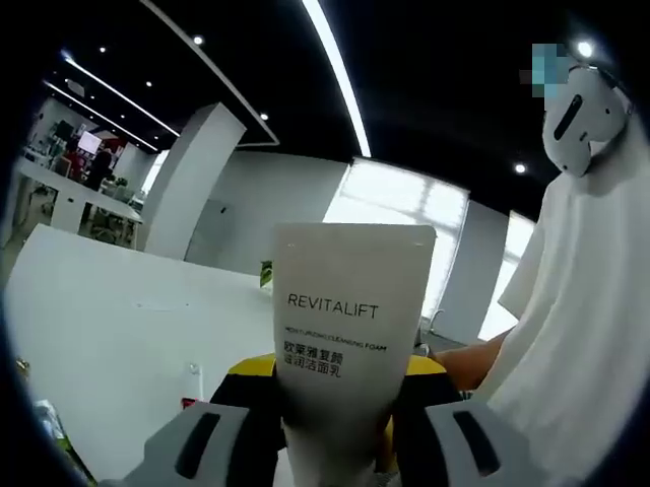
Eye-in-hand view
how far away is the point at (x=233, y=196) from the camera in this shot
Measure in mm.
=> Roughly 3272mm.
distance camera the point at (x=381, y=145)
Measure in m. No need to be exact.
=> 2.65m.
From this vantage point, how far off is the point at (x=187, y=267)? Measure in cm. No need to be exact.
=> Around 101cm.
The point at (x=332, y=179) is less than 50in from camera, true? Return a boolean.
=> False
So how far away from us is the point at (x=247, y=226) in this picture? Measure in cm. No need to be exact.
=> 308cm or so.
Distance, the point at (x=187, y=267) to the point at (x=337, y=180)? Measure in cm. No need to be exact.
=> I get 240cm.
